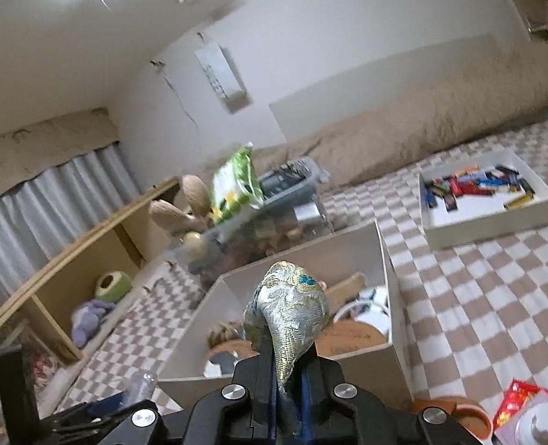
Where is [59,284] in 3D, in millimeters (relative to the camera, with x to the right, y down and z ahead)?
(-804, 199, 844)

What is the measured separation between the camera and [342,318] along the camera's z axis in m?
0.34

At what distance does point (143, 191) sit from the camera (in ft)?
5.20

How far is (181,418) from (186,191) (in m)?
0.56

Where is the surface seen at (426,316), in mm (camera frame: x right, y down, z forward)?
(207, 123, 340)

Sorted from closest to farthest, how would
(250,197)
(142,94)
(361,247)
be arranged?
(361,247), (250,197), (142,94)

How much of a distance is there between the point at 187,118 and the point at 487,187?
1318 millimetres

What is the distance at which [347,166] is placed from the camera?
3.214 ft

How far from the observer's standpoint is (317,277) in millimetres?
481

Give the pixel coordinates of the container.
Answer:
[397,313]

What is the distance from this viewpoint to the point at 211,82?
3.801ft

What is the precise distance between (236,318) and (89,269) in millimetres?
850

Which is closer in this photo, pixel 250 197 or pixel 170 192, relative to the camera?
pixel 250 197

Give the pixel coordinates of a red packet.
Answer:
(519,400)

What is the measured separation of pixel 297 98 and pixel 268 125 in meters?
0.18

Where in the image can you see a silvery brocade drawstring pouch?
[289, 313]

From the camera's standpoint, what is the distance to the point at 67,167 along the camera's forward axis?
1.12 meters

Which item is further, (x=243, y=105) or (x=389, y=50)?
(x=243, y=105)

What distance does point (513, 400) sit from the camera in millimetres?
161

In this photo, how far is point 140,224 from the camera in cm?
125.4

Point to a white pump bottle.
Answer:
(542,421)
